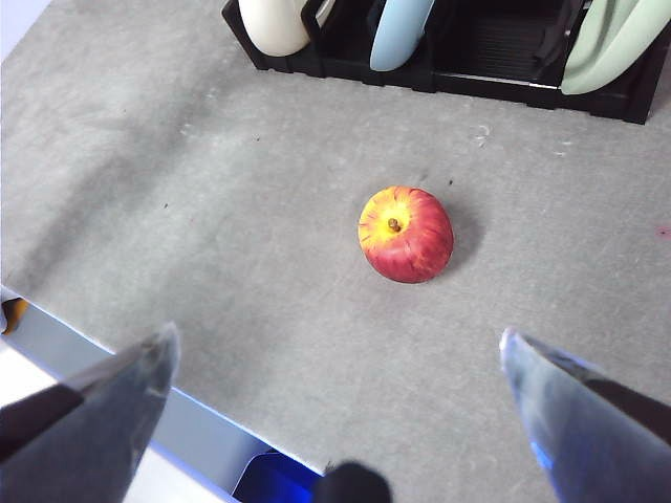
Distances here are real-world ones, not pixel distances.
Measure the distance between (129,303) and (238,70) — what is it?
29.6 cm

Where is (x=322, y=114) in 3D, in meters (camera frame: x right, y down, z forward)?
(-0.022, -0.141, 0.492)

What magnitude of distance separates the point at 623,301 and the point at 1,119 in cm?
81.3

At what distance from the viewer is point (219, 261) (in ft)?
1.496

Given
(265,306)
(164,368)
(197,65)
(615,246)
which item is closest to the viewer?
(164,368)

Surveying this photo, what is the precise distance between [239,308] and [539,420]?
343mm

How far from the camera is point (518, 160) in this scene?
39.9 centimetres

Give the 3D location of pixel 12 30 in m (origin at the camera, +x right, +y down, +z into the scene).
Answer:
(-0.543, -0.359, 0.768)

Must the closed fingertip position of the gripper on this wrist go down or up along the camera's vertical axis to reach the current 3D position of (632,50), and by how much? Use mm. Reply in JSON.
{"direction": "up", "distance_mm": 154}

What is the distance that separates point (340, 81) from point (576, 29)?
0.227 meters

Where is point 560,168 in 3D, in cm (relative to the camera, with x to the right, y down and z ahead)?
(17.5, -6.6, 38.5)

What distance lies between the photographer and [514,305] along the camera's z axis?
0.353 metres

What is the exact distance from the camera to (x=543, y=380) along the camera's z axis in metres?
0.112

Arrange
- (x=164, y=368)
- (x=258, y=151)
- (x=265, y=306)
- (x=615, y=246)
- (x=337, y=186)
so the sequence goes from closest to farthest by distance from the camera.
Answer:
1. (x=164, y=368)
2. (x=615, y=246)
3. (x=265, y=306)
4. (x=337, y=186)
5. (x=258, y=151)

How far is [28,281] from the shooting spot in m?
0.531

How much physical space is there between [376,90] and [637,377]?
1.115ft

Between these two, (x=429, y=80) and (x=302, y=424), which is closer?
(x=302, y=424)

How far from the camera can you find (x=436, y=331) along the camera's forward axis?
36.4 centimetres

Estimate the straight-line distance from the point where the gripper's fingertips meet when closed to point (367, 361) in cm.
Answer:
24.6

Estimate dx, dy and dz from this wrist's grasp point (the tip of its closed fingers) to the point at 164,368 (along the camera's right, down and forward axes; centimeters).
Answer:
(-4.5, 0.4, -1.5)

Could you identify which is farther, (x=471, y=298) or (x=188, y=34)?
(x=188, y=34)

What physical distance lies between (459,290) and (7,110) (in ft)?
2.327

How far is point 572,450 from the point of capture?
0.102 meters

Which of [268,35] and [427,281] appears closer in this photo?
[427,281]

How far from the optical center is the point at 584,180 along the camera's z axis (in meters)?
0.374

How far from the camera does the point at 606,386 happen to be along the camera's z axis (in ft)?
0.327

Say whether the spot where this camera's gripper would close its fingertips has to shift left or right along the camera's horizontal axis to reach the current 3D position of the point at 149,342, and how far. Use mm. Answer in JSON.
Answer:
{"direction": "left", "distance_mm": 48}
